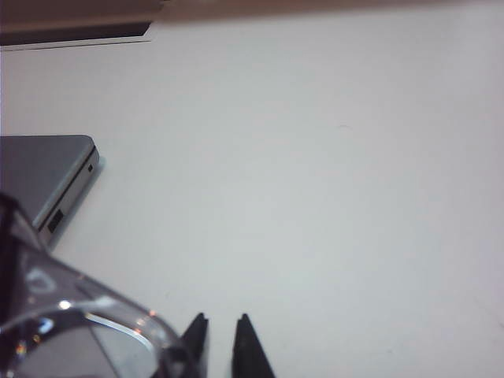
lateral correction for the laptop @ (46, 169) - left
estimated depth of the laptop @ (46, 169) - 21.3 cm
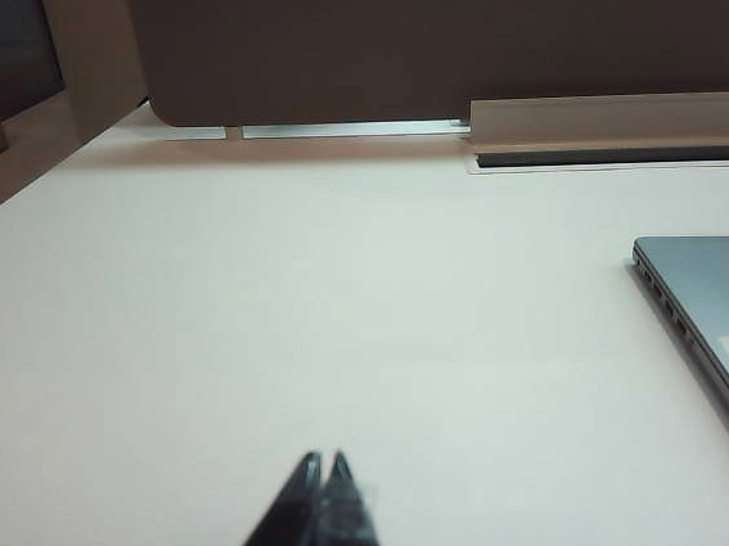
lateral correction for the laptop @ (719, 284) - right
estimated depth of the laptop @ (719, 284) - 39.9 cm
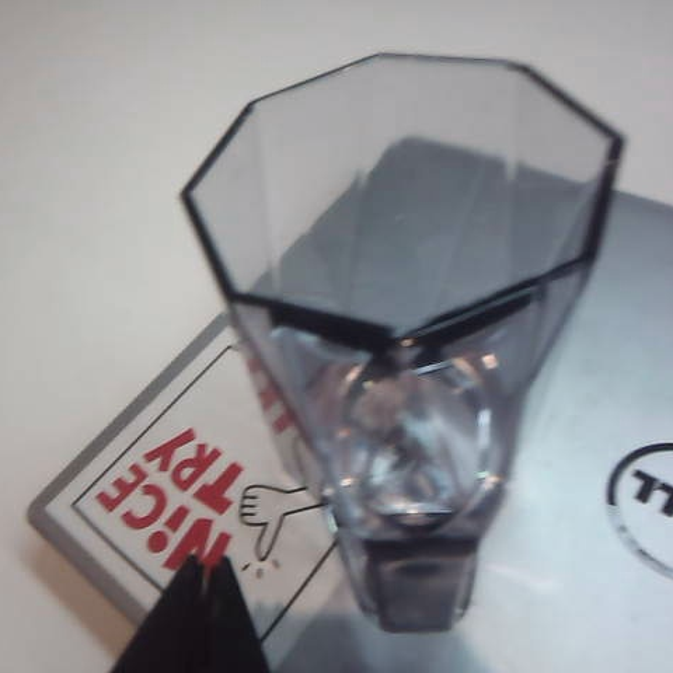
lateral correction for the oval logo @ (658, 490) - right
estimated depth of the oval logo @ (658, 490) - 17.7 cm
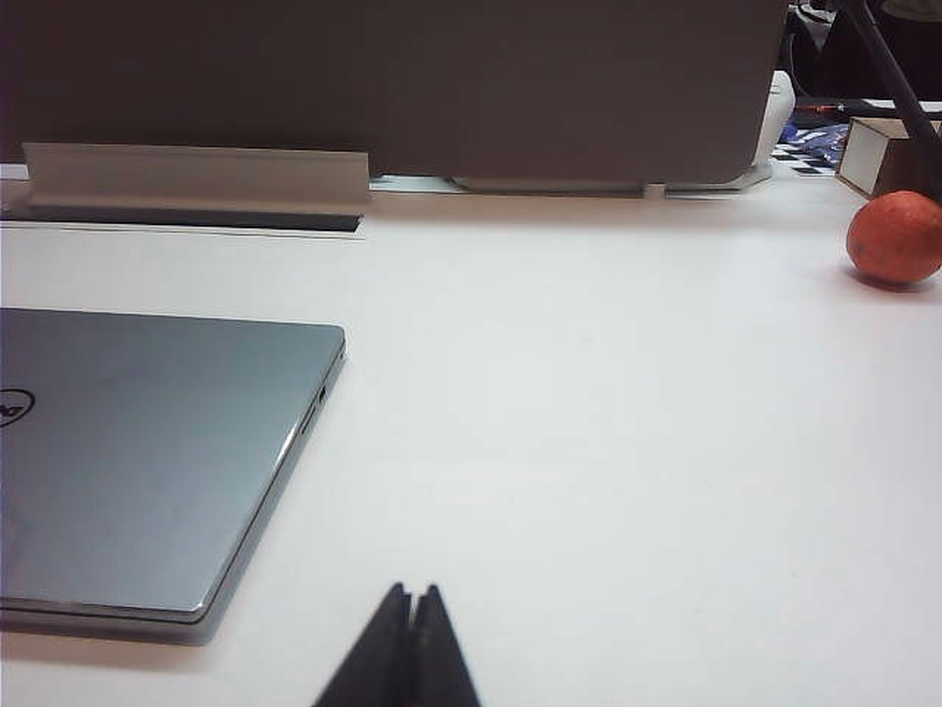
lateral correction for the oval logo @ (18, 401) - left
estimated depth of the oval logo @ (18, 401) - 36.2 cm
